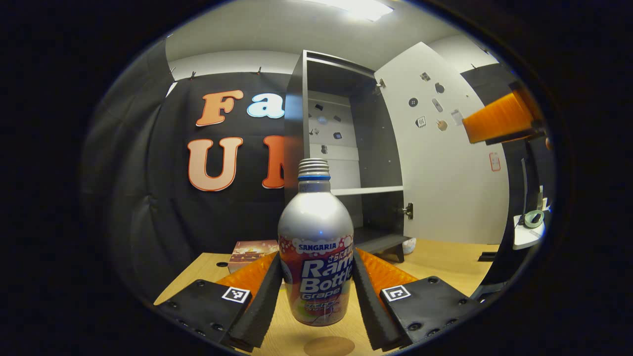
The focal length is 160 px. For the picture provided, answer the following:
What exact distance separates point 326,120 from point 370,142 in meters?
0.26

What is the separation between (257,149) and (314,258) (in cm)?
78.5

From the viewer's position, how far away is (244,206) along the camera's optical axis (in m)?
0.72

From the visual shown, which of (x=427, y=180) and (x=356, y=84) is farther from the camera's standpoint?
(x=356, y=84)

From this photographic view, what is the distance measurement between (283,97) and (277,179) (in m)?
0.62

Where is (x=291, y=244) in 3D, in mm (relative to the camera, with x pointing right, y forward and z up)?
(-15, 95, -48)

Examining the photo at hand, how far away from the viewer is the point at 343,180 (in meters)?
0.74

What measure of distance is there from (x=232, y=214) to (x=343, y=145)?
68.4 cm

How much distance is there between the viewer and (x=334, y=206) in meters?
0.11

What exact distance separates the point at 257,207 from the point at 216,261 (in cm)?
37.6

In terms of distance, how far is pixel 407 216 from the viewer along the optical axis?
18.37 inches

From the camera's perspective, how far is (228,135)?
2.428 ft

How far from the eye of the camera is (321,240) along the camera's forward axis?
0.297ft

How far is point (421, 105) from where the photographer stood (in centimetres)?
38.1

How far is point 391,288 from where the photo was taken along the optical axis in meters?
0.06

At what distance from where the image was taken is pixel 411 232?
440 millimetres

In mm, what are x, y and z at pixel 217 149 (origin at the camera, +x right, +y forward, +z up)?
(-514, 711, 189)

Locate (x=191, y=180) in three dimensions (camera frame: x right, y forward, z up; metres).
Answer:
(-0.641, 0.645, -0.002)

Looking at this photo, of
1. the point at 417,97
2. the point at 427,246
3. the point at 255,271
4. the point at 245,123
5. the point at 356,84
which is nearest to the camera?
the point at 255,271

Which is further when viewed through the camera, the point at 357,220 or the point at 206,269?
the point at 357,220

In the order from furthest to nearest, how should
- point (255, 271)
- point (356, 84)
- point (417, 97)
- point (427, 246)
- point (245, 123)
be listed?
1. point (245, 123)
2. point (356, 84)
3. point (427, 246)
4. point (417, 97)
5. point (255, 271)

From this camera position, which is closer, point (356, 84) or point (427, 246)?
point (427, 246)

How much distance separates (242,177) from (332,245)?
2.436ft
